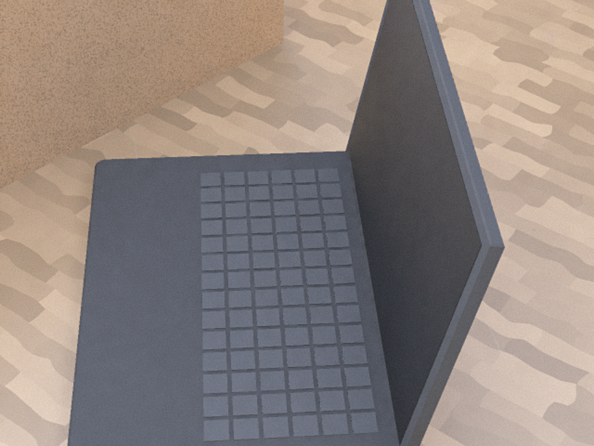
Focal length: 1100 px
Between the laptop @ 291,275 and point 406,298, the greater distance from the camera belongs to the laptop @ 291,275.
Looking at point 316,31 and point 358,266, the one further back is point 316,31.
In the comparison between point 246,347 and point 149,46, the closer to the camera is point 246,347.
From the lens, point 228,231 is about 83.5 cm away.
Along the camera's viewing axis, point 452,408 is 73.0 cm out.
